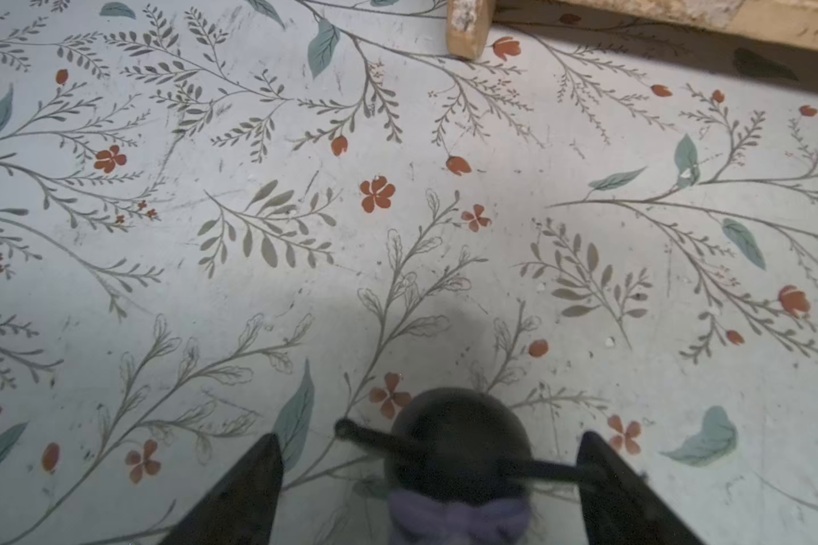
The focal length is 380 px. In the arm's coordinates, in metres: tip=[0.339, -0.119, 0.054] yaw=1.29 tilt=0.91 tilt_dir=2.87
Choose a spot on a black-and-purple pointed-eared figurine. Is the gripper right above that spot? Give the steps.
Black-and-purple pointed-eared figurine: pixel (457, 450)
Spot straight below the gripper: (425, 458)
Offset right in the picture ≈ 0.008 m
Offset up in the picture ≈ 0.002 m
Picture right, in the arm's axes = (cos(yaw), sin(yaw)) = (cos(1.29), sin(1.29)) = (0.277, 0.961)
Picture up, in the arm's axes = (-sin(yaw), cos(yaw)) = (-0.961, 0.277)
Move = offset right · picture right + offset up · picture up = 0.008 · (0.277, 0.961) + 0.002 · (-0.961, 0.277) = (0.000, 0.008) m
Goal = tip + move = (0.339, -0.119) + (0.000, 0.008) = (0.339, -0.111) m
Length of the move = √(0.000² + 0.008²) = 0.008 m
Lined up (within 0.02 m)? 0.008 < 0.02, so yes
